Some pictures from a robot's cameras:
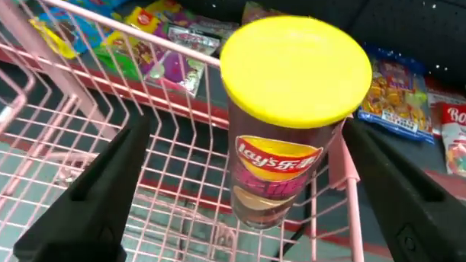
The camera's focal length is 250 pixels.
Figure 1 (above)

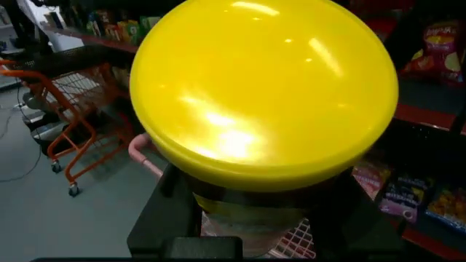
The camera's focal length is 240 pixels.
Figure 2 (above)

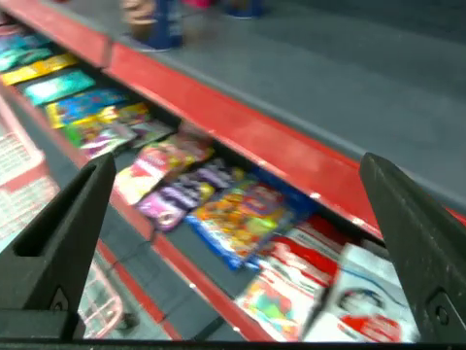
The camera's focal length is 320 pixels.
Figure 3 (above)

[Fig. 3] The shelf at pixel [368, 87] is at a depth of 327 mm.
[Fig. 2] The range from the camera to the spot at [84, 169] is 1737 mm.
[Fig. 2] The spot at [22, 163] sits 2029 mm from the camera.
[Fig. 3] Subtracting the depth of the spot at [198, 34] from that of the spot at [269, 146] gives -144 mm.
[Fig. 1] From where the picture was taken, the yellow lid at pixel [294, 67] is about 116 mm away.
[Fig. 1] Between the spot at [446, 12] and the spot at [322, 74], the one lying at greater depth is the spot at [446, 12].
